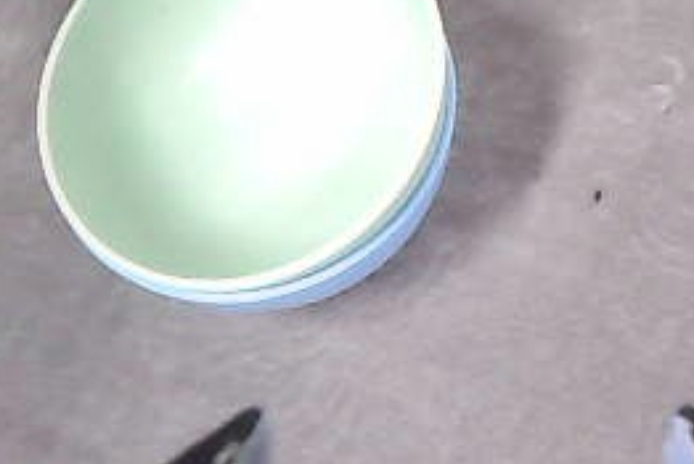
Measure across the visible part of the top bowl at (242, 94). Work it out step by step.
Actual size ~ 13.0 cm
Edge pixels: (44, 158), (441, 26)
Size in pixels = sqrt((441 - 44)**2 + (158 - 26)**2) = 418 px
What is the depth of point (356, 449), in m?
0.39
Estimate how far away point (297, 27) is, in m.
0.43
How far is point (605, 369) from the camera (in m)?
0.40
